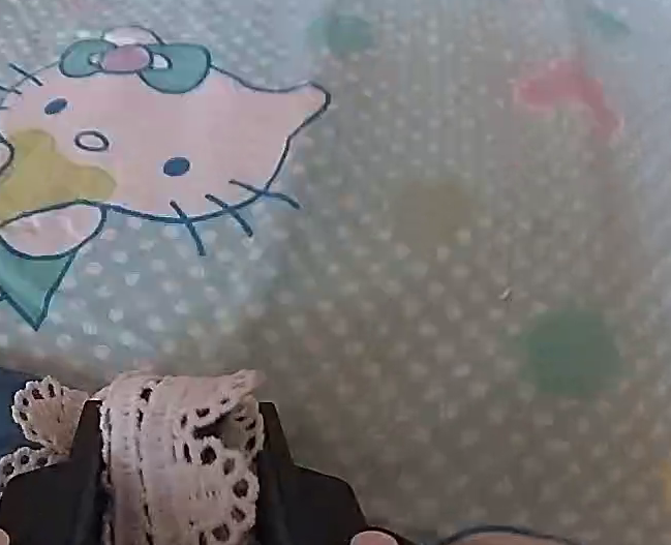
Q: What is the distance between the camera and the pale blue cartoon-cat sheet at pixel (484, 132)? Write numbers in words.
A: one hundred sixty-five millimetres
Q: distance the pale blue cartoon-cat sheet at pixel (484, 132) and the point at (621, 537)
Write numbers in words.
A: one hundred four millimetres
Q: Is it the point at (627, 464) or the point at (346, 101) that's farther from the camera?
A: the point at (346, 101)
Q: If I drew a straight line from the point at (547, 19) to the point at (346, 101), how long would it be? Write numbers in words.
A: eighty-six millimetres
Q: Say whether the point at (547, 19) sits closer to the lens than the point at (577, 232) does. Reply YES or NO.
A: NO
Q: How far back is the point at (640, 238) relative to the point at (522, 404), as seen by the camera? Write numbers in words.
A: twenty-five millimetres
Q: Estimate the camera's range to the point at (621, 537). Write numbers in words.
A: one hundred seven millimetres
